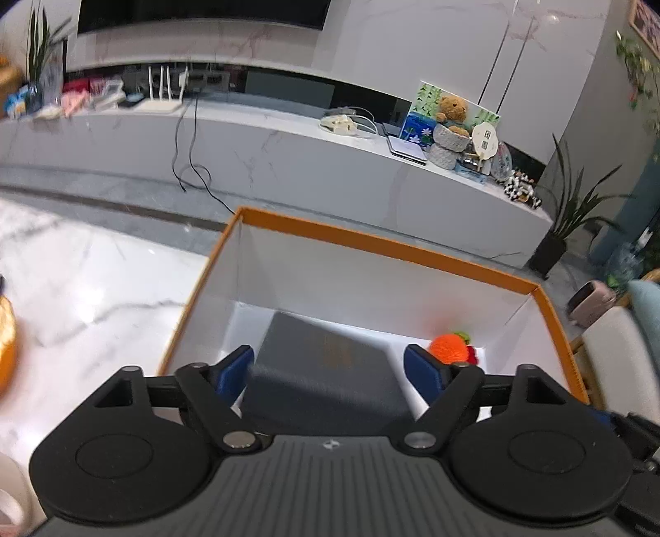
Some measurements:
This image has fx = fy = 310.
From the viewpoint of this photo, the marble table at (83, 289) is 26 centimeters away.
From where the picture was taken, the spot at pixel (584, 328) is about 112 centimeters away.
Of the spot at pixel (194, 400) and the spot at pixel (520, 166), nearest the camera position is the spot at pixel (194, 400).
Given the spot at pixel (353, 107) and the spot at pixel (451, 295), the farther one from the lens is the spot at pixel (353, 107).
The distance from the camera to the spot at pixel (462, 201) is 112 centimeters.
